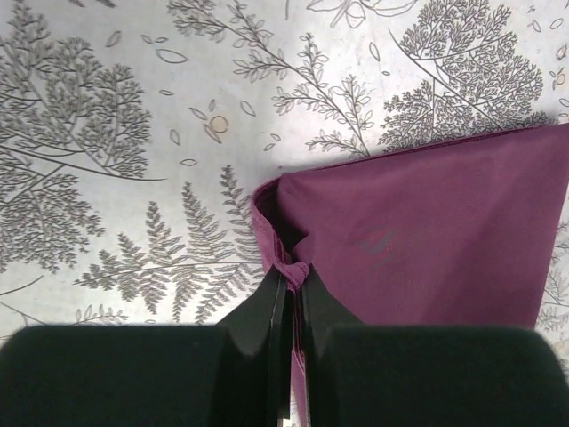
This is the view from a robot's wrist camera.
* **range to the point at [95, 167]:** 16.2 cm
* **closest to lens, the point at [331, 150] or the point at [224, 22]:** the point at [224, 22]
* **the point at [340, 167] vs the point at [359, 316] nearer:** the point at [340, 167]
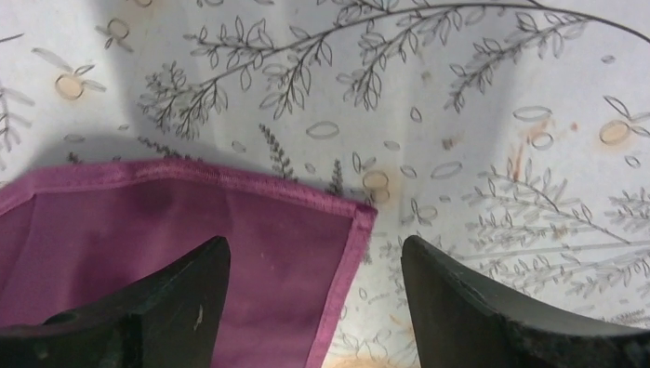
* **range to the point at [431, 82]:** 12.4 cm
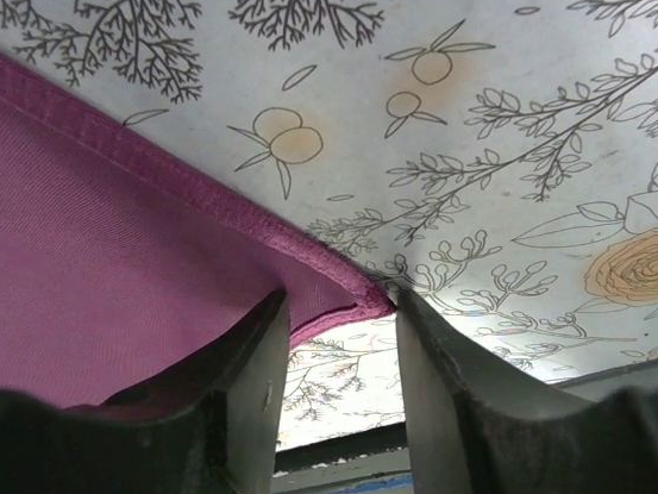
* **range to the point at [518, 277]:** 14.0 cm
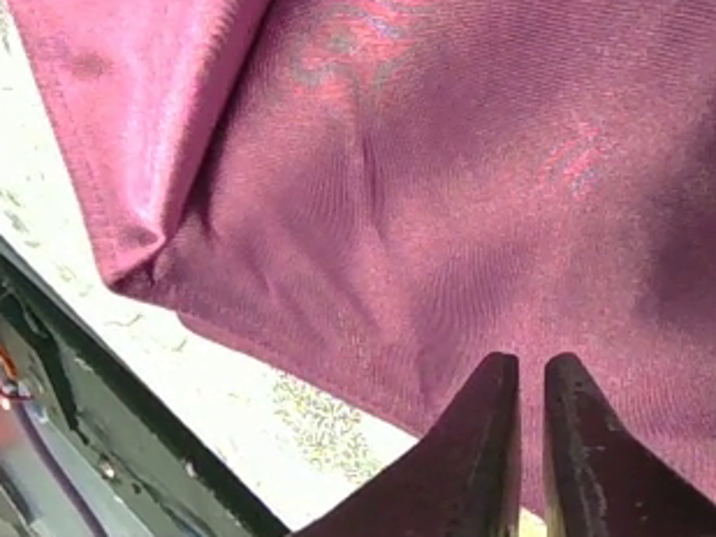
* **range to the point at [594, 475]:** 9.3 cm
